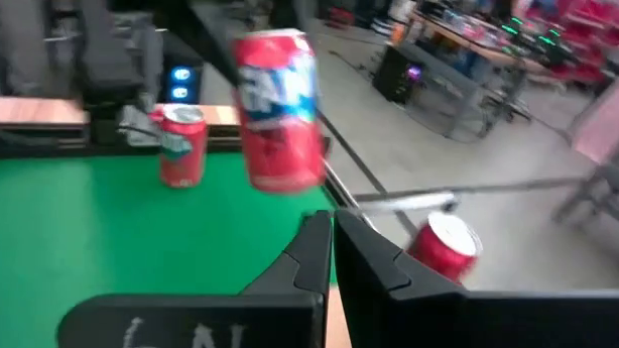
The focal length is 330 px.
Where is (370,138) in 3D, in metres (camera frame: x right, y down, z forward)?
(0.500, -0.290, 2.705)

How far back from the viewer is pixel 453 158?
9.234 feet

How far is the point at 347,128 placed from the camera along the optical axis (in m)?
2.747

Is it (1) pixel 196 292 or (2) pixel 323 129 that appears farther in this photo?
(2) pixel 323 129

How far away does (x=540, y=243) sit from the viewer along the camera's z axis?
215.9 centimetres

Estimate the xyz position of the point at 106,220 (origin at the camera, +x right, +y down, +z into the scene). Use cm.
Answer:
(-27.2, 6.2, 43.4)

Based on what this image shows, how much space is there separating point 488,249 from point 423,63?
2016mm

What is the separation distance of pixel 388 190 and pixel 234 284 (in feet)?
6.140

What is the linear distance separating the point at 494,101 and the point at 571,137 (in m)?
1.217

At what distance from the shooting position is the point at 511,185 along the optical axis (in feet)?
8.934

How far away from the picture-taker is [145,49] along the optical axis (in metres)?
1.528

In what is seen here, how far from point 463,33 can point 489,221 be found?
69.39 inches

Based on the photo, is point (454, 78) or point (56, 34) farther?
point (454, 78)

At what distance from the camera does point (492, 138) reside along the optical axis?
3469 mm

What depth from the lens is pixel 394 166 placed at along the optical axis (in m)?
2.447

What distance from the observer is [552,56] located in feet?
10.423

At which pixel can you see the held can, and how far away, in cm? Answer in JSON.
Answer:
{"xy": [278, 107], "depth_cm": 23.0}
